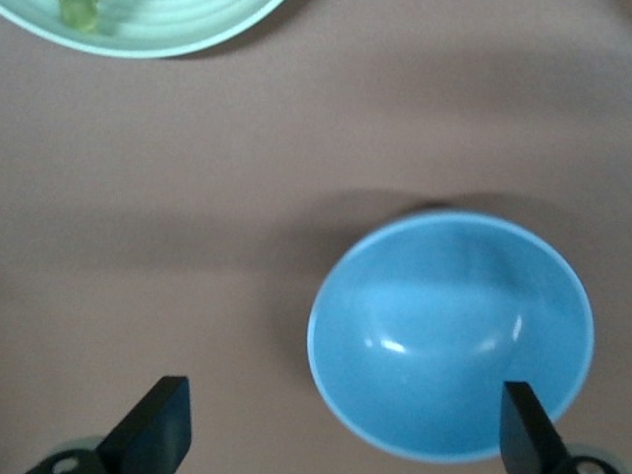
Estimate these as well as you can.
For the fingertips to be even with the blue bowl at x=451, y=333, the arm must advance 13.8 centimeters.
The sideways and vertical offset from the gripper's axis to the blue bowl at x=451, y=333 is 5.1 centimeters right and 2.1 centimeters down.
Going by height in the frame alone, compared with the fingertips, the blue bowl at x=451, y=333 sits higher.
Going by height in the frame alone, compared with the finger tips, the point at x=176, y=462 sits lower.
